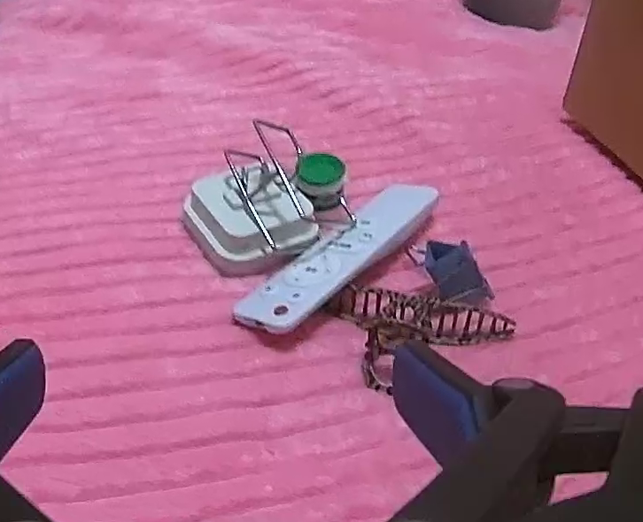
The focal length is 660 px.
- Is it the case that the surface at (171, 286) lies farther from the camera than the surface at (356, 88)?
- no
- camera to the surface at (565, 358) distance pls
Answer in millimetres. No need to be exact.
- 321 mm
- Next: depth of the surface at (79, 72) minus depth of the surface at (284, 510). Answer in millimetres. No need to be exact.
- 266 mm
